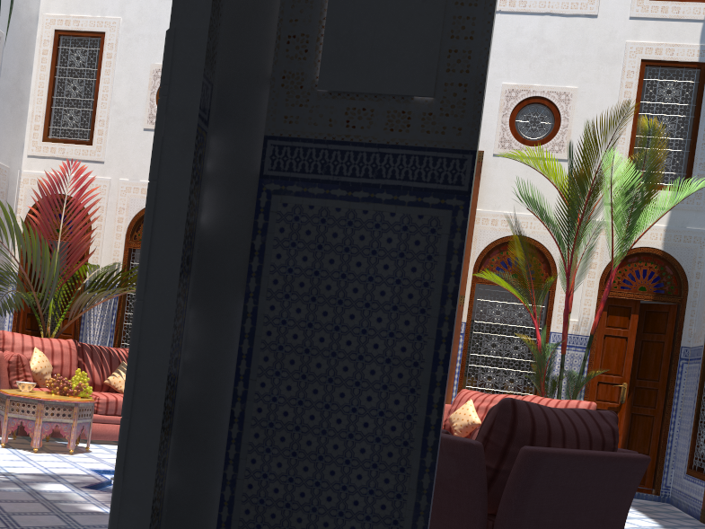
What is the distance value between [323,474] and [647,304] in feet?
16.8

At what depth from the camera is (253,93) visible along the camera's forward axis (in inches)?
73.0

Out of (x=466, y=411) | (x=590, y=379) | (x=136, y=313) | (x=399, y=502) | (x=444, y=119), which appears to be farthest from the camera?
(x=590, y=379)

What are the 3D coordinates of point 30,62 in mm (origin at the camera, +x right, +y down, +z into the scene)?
(-2799, -1732, 7077)

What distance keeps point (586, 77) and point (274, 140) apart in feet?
16.9

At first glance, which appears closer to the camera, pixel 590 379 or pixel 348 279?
pixel 348 279

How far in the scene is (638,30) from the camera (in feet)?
21.1

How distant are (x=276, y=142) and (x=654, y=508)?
4.78 meters

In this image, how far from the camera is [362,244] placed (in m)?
1.75

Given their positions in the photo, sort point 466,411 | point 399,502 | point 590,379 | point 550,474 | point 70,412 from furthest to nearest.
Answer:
point 590,379
point 466,411
point 70,412
point 550,474
point 399,502

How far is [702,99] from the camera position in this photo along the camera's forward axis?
20.7 ft

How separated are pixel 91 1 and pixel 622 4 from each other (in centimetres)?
437

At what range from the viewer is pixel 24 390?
4684 mm

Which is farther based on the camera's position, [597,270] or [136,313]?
[597,270]

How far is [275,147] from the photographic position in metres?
1.81

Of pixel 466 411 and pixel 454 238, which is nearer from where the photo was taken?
pixel 454 238

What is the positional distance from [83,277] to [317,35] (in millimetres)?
5059

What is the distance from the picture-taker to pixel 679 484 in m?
5.69

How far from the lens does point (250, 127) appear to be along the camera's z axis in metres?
1.84

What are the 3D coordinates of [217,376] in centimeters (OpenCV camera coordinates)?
(-31, 25, 177)

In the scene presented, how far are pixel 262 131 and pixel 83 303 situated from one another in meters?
4.24

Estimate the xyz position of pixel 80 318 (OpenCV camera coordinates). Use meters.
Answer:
(-2.35, 0.46, 6.73)

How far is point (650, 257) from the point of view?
6.19 m
